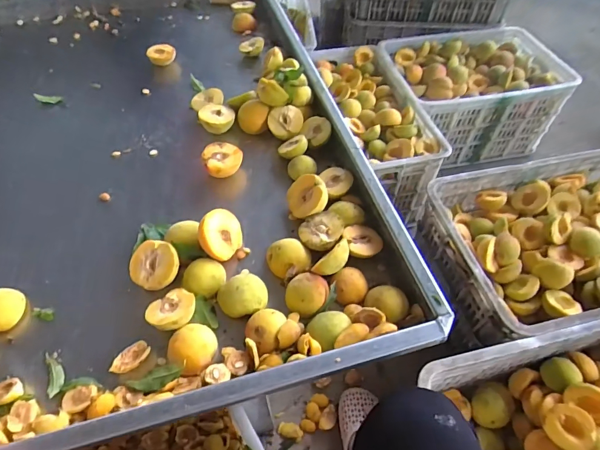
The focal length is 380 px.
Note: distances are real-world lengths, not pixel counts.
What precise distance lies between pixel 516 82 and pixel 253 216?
893mm

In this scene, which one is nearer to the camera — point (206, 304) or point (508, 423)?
point (206, 304)

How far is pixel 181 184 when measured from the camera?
646 millimetres

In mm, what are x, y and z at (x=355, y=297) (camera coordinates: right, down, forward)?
(74, 96, 502)

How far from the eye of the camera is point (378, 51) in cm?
115.3

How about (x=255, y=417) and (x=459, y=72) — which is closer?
(x=255, y=417)

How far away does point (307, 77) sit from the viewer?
2.383 feet

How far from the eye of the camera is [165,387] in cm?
43.5

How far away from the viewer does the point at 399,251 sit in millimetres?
509

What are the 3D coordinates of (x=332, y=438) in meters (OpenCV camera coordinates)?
(0.066, 0.436, 0.772)

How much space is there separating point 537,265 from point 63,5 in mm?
1315

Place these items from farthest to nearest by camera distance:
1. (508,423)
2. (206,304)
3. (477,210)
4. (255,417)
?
(477,210), (255,417), (508,423), (206,304)

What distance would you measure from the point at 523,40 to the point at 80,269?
4.476ft

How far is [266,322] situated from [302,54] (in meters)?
0.578

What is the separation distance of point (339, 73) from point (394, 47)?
0.223 metres

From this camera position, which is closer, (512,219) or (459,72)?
(512,219)

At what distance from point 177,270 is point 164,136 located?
0.325 metres

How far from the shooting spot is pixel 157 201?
62.8cm

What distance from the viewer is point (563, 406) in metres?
0.619

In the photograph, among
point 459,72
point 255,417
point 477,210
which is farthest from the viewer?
point 459,72

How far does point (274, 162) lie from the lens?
0.682 m

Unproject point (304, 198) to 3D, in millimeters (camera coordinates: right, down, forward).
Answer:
(7, -42, 583)

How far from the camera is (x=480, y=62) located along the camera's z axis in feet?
3.723
